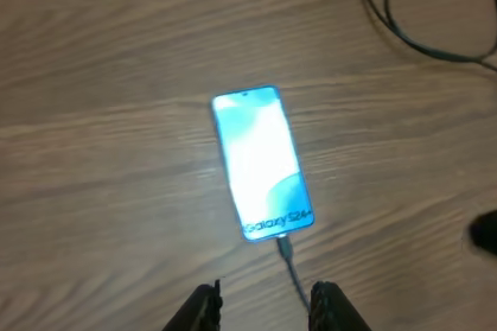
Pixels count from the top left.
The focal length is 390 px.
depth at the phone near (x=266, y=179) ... 40 cm
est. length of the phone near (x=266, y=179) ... 16 cm
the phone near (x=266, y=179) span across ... 8 cm
